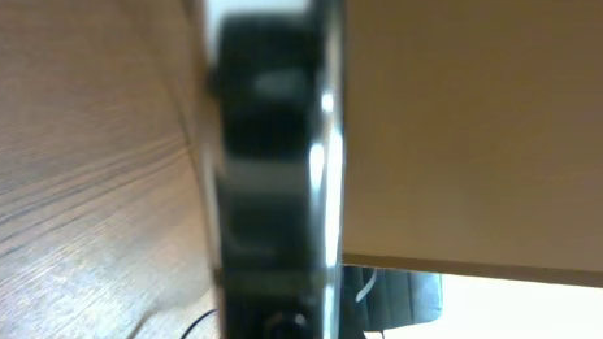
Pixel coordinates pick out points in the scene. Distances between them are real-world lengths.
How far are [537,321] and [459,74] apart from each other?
236.9cm

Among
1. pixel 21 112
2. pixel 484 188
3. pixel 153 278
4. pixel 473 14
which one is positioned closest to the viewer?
pixel 21 112

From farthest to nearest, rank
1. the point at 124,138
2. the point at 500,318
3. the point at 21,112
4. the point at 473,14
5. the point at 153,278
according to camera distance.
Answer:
the point at 500,318
the point at 473,14
the point at 153,278
the point at 124,138
the point at 21,112

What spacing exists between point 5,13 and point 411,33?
0.62 m

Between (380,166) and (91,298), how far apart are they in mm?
598

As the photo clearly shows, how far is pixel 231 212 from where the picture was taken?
0.195 ft

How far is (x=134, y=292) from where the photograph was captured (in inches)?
14.47

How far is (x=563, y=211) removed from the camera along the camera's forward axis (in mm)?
758

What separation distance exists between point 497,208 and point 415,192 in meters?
0.15

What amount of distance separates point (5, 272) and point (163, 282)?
0.16m

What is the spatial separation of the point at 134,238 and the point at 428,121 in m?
0.57

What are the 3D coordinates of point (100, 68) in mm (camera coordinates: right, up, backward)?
(-162, 82, -336)

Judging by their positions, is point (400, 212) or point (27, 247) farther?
point (400, 212)

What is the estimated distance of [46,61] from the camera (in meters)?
0.29

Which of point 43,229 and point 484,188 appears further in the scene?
point 484,188

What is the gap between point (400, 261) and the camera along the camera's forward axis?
2.856ft

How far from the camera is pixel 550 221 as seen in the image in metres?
0.77

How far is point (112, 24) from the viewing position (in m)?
0.35

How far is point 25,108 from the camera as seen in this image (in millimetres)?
274

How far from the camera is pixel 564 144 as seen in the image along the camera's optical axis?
71.6cm

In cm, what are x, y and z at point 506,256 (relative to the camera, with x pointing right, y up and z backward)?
(39.7, -16.8, -82.1)

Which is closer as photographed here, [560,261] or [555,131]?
[555,131]

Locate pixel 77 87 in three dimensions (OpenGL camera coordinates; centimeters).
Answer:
(-16.8, 6.2, -31.3)
